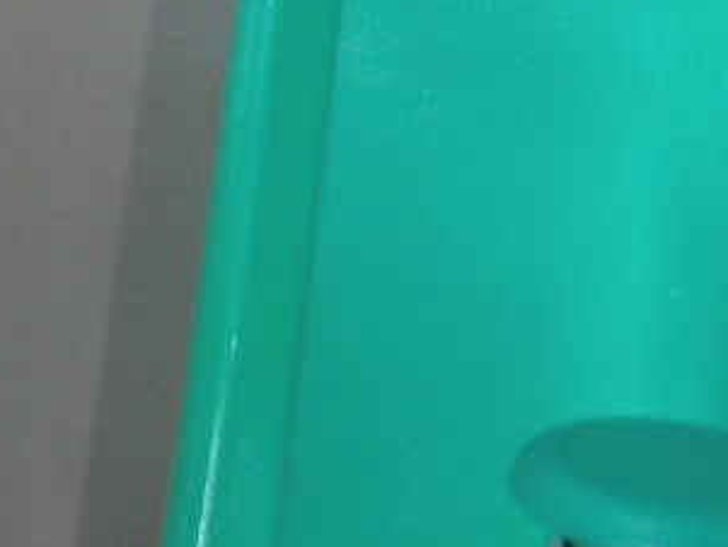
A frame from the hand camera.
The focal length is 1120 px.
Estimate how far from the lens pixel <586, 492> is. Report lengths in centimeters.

13.3 cm.

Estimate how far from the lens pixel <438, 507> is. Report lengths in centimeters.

27.8 cm.

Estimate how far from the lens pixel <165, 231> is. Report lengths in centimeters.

29.9 cm.

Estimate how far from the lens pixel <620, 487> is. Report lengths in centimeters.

13.2 cm.

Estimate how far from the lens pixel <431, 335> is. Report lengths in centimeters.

28.4 cm.

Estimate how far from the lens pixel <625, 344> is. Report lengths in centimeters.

27.8 cm.

